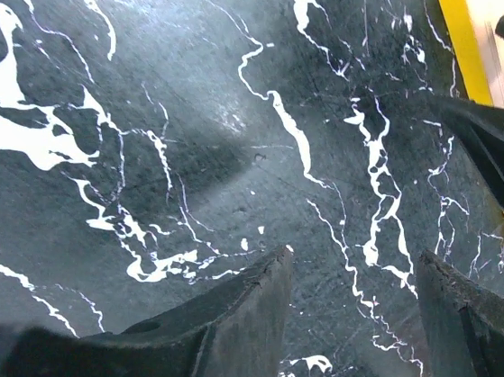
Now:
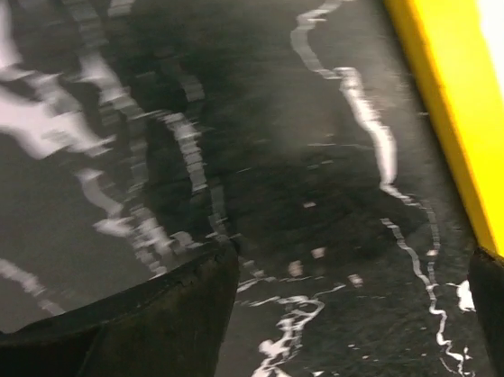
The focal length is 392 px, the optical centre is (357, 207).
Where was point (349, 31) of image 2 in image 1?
[274, 66]
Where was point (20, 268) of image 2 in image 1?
[16, 268]
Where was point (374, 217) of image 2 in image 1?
[300, 198]
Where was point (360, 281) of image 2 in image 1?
[293, 250]
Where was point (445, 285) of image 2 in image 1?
[354, 247]
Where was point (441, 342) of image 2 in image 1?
[356, 293]
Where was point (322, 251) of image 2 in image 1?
[263, 228]
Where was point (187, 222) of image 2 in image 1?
[160, 215]
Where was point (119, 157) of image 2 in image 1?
[106, 167]
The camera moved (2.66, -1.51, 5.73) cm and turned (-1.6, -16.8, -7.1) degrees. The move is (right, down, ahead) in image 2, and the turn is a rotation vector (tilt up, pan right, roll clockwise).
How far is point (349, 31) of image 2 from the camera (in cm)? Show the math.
Same point in image 1: (274, 66)
Lens distortion: small
Without the rotation = (274, 66) rotated by (1.6, 16.8, 7.1) degrees = (408, 53)
Parallax in x = 408 - 349 = 59 px
Pixels from centre = 408 - 357 = 51 px
Depth = (focal length · move right - pixels from centre · move ahead) / parallax = (392 · 2.66 - 51 · 5.73) / 59 = (1042.72 - 292.23) / 59 = 750.49 / 59 = 12.7 cm
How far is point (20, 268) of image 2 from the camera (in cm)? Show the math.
Same point in image 1: (16, 268)
Lens distortion: too large to triangulate
Estimated depth ≈ 13.1 cm
